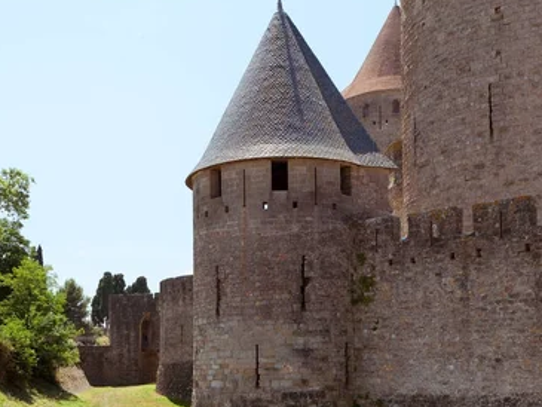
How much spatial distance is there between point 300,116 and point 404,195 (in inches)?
157

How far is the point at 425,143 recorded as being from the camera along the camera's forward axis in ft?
66.4

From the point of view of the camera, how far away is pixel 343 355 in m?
18.2

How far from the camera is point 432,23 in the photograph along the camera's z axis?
66.6 feet

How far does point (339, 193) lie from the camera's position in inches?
738

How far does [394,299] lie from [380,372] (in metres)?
1.45

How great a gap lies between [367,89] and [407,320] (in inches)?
949

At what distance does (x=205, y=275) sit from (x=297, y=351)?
2.62 meters

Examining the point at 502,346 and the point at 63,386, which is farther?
the point at 63,386

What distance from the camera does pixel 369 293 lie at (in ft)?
59.2

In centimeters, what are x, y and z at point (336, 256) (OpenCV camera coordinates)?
(130, 105, 1837)

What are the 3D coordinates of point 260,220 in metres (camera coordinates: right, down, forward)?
(-0.21, 0.34, 18.48)

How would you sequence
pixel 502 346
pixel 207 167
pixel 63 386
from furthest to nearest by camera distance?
1. pixel 63 386
2. pixel 207 167
3. pixel 502 346

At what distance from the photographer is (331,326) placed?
18112 mm

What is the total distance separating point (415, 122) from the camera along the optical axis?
20.7 m

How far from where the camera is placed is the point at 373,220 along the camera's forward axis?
1822 centimetres

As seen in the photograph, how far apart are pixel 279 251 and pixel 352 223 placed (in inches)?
63.7

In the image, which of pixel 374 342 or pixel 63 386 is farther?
pixel 63 386

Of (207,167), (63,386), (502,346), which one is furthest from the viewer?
(63,386)

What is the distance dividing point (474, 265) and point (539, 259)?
4.16 ft

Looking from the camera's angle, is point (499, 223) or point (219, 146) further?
point (219, 146)

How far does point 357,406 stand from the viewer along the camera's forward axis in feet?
59.3

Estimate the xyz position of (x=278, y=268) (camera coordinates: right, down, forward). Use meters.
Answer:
(0.15, 1.27, 18.20)
